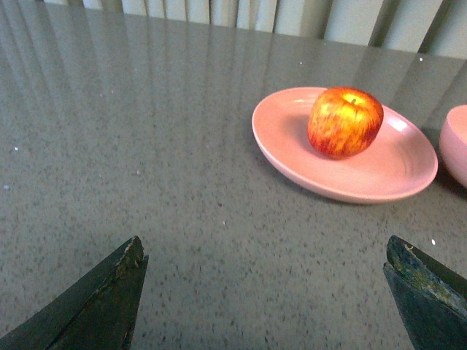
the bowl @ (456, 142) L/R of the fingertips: right
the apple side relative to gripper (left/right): right
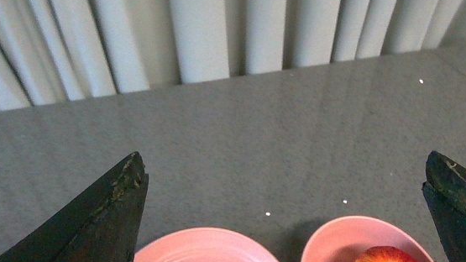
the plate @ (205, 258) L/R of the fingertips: left
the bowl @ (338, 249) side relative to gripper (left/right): right
